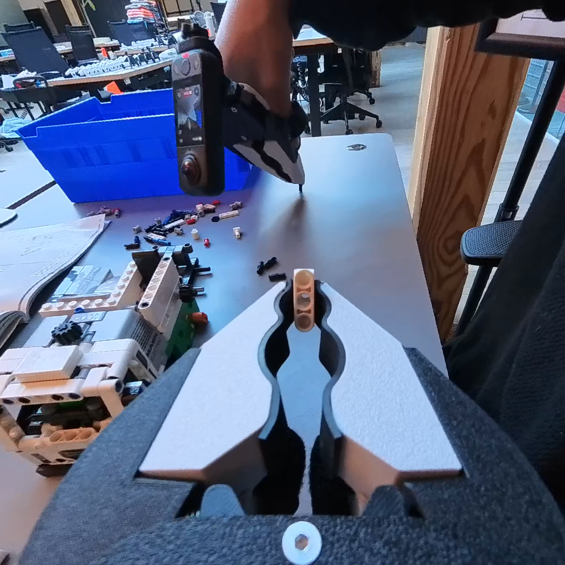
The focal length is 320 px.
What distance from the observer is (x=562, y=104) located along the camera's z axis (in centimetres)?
275.6

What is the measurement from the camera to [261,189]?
0.487 meters

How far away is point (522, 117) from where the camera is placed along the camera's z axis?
3033 millimetres

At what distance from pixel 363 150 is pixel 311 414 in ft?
1.617

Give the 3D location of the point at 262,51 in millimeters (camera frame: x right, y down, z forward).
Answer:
(-15, -208, 327)

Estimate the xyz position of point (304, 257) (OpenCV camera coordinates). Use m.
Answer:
(0.025, -0.022, 0.331)

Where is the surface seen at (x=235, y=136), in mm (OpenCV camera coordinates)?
(-48, -152, 372)

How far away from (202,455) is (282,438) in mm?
129

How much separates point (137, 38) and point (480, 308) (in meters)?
4.801

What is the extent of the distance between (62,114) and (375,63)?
4663 millimetres

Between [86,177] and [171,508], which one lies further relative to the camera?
[86,177]

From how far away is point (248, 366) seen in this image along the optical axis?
0.289 ft

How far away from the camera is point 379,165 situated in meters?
0.501

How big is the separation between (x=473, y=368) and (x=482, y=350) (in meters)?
0.017

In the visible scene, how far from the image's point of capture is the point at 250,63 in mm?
331

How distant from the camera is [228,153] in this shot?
1.524 ft

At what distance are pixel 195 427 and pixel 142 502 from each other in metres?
0.017

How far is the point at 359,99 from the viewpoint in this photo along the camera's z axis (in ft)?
13.461

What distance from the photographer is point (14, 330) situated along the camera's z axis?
0.300 meters
